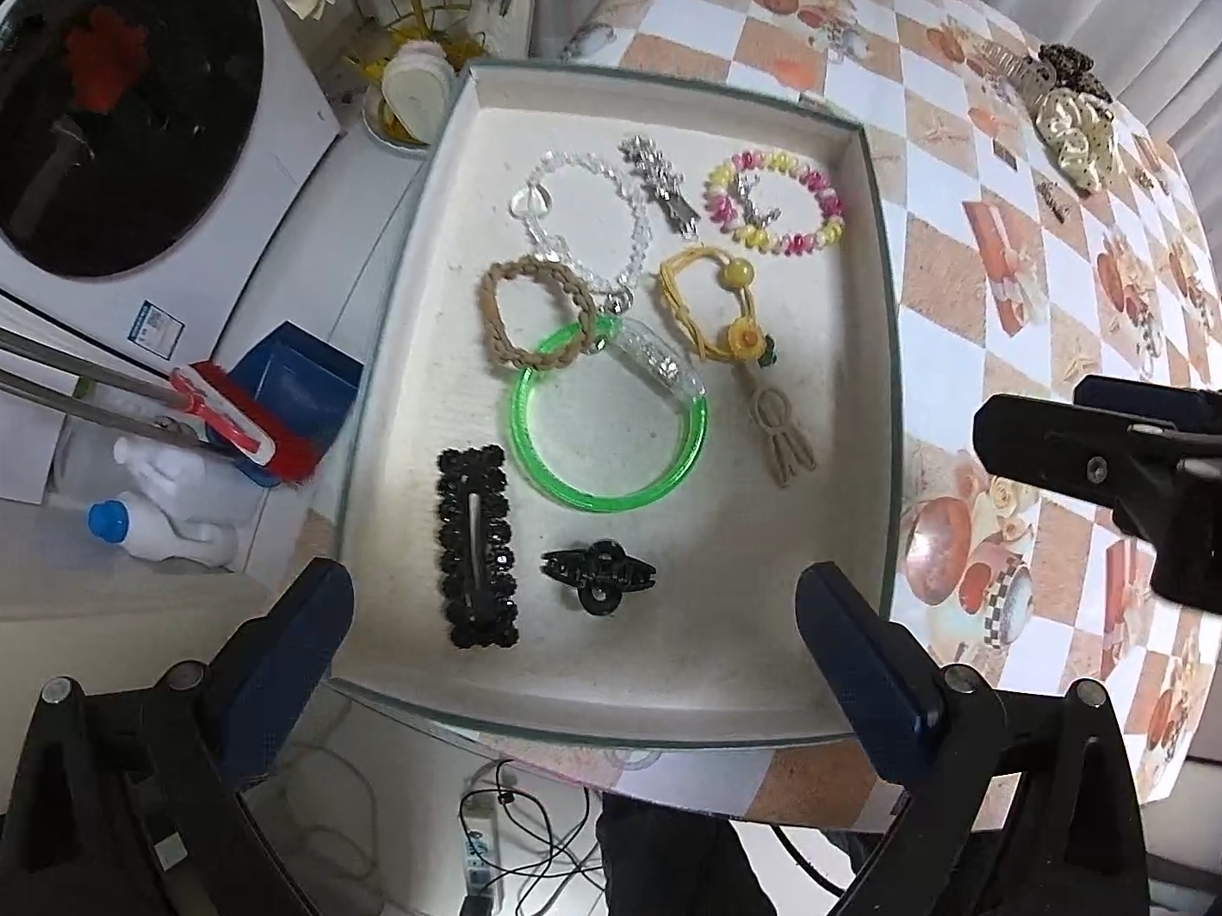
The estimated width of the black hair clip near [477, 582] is 2.6 cm.
